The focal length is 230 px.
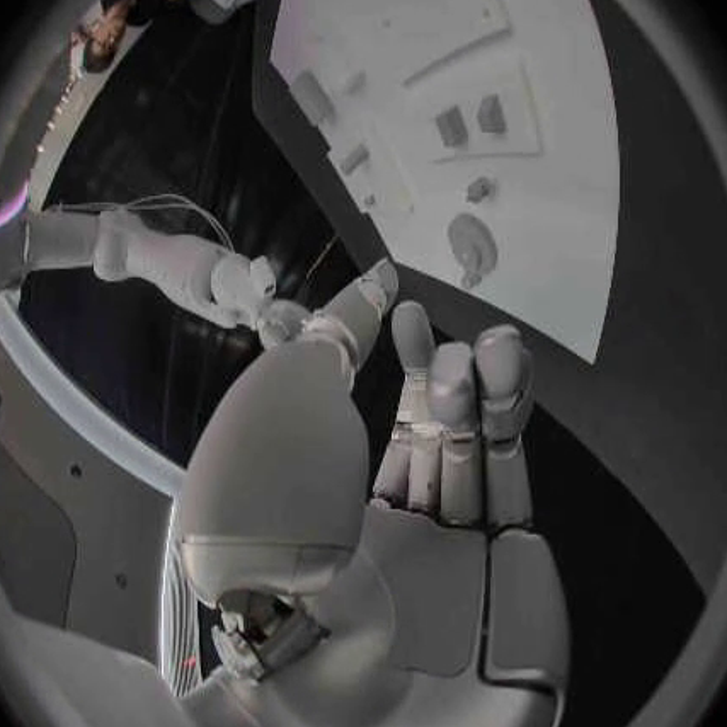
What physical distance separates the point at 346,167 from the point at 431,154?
10.7cm

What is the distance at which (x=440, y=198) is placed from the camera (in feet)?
0.745

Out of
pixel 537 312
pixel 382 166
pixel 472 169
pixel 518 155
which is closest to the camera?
pixel 518 155

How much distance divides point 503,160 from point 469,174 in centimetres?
4.1

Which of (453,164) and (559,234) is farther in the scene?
(453,164)

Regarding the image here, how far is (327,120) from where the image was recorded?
0.272 metres

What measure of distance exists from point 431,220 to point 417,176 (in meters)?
0.056

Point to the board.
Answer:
(581, 220)

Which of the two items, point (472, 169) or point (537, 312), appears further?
point (537, 312)

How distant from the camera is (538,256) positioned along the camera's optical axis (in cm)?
15.9

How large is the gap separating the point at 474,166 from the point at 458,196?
0.141 feet

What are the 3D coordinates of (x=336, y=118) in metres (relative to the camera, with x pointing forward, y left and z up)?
(0.255, 0.037, 0.271)

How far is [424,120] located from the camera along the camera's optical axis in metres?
0.159

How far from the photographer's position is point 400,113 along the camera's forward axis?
17.5 cm

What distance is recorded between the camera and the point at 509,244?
18.3cm

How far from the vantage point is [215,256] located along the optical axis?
26.5 cm

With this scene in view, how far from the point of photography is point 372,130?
0.747 ft

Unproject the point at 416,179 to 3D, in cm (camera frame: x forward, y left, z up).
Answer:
(23.7, -6.1, 17.2)
